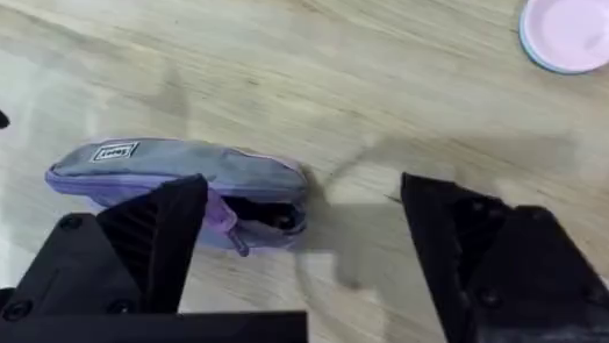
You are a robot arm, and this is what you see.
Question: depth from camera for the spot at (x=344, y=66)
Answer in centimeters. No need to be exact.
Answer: Approx. 38 cm.

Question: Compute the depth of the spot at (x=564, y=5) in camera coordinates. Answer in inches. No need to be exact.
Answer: Approx. 14 in.

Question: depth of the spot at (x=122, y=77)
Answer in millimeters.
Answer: Approx. 424 mm.

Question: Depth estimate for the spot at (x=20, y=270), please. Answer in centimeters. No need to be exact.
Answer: Approx. 44 cm.

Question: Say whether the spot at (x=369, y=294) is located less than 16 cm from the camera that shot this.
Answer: No.

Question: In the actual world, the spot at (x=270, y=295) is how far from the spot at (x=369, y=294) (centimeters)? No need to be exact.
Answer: Approx. 9 cm.

